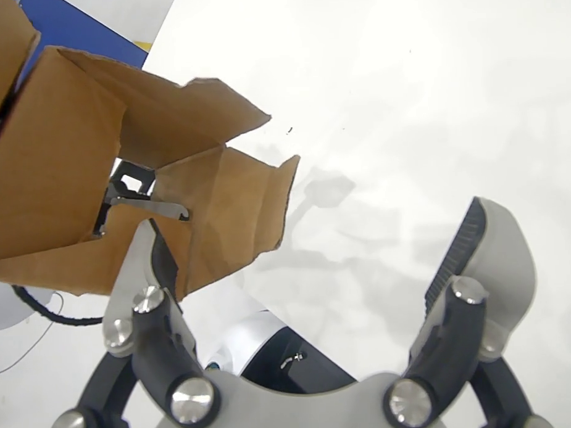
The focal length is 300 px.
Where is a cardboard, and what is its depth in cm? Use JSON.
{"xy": [2, 173], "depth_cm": 8.5}
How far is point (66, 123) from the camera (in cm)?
10.3
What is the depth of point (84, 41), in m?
1.159
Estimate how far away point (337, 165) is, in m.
0.340
